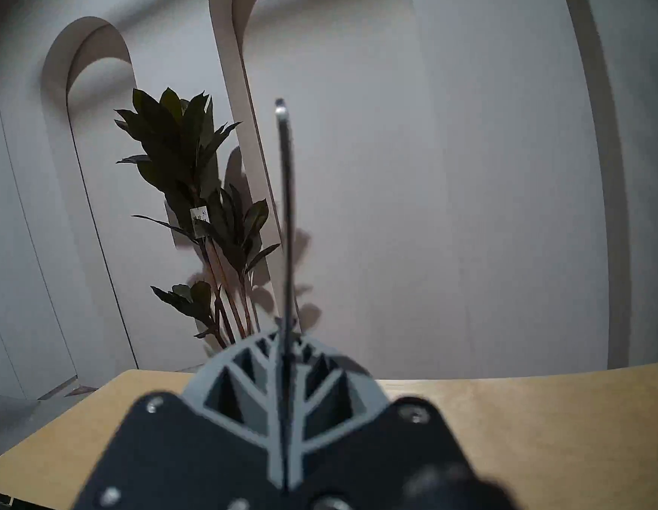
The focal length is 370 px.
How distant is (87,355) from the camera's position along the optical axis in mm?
2215

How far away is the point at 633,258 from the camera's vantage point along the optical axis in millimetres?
1353

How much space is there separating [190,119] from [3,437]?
1.914 m

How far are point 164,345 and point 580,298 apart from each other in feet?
7.147

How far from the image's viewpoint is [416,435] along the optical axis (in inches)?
2.80

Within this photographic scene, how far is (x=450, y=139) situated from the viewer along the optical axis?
128.1 cm

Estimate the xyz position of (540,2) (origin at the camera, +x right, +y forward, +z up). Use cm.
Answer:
(71.6, 107.0, 81.7)

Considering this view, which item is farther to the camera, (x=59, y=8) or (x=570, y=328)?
(x=59, y=8)

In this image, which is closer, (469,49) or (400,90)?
(469,49)

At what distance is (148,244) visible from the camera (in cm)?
202.8

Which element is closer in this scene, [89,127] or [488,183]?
[488,183]

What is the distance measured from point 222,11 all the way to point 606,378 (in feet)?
5.932

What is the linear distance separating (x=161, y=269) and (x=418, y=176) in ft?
4.957

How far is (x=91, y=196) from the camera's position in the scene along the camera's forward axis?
2.085 meters

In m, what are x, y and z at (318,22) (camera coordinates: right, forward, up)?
(-0.030, 1.458, 0.990)

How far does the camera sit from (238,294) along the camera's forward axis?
5.508 ft

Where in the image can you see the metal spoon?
(288,199)

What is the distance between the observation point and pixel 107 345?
84.10 inches
